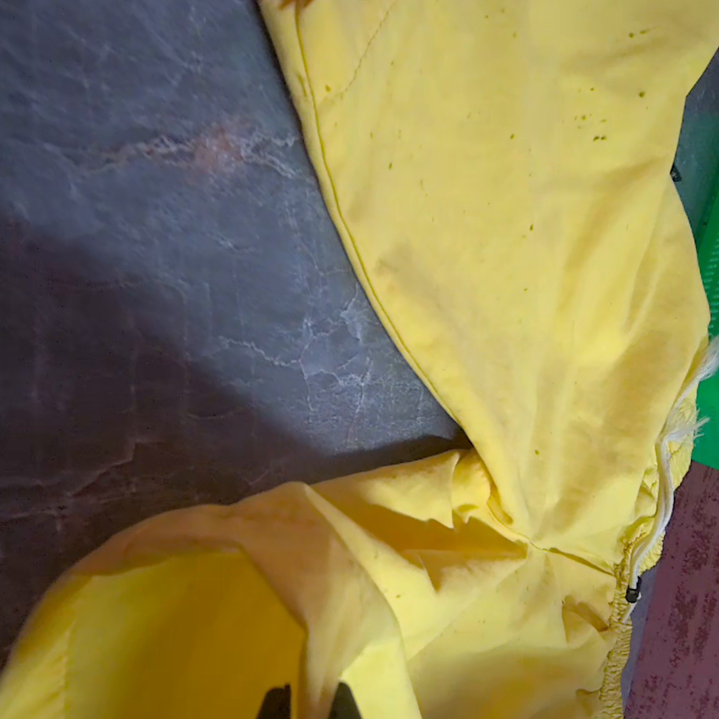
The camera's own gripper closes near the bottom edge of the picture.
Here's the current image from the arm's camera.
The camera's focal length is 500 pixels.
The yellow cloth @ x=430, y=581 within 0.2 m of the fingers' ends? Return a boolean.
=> True
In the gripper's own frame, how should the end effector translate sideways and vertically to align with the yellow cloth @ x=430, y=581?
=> Right 0.049 m, down 0.049 m
